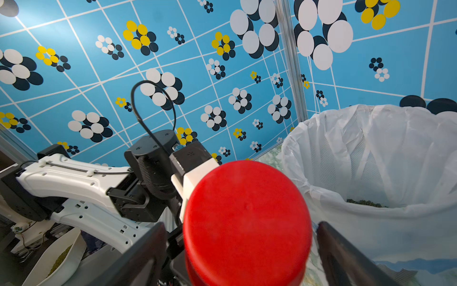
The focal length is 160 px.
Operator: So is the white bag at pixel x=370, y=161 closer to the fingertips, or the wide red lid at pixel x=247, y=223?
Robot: the wide red lid
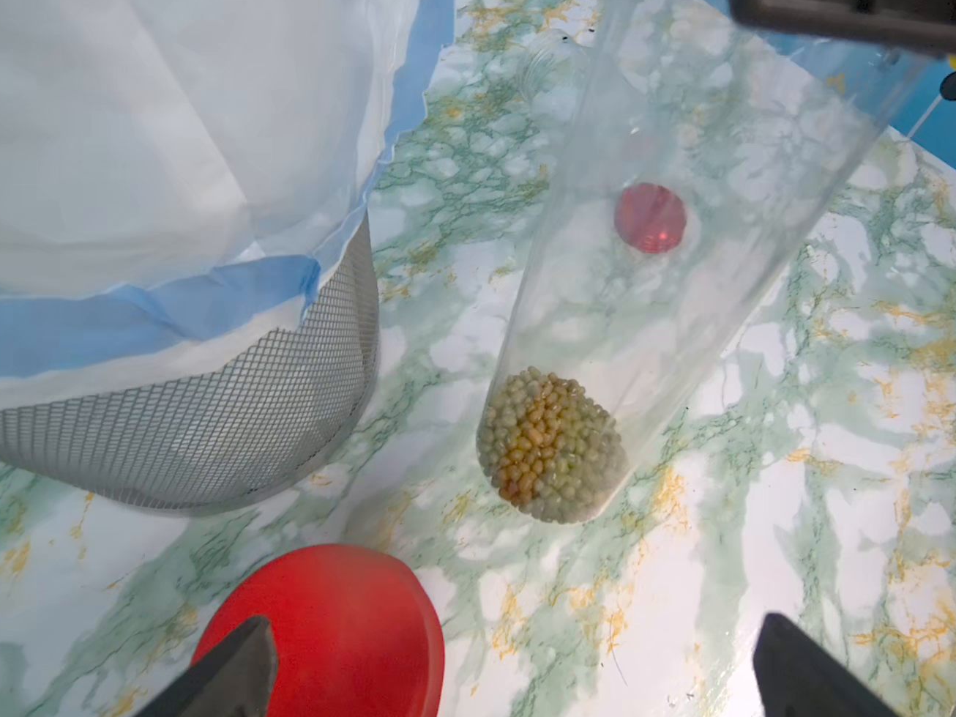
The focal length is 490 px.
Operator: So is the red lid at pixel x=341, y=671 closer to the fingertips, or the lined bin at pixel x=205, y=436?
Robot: the red lid
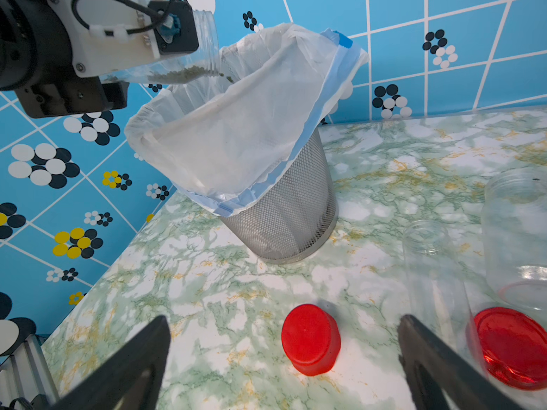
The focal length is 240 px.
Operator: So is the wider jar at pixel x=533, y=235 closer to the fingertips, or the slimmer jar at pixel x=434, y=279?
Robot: the slimmer jar
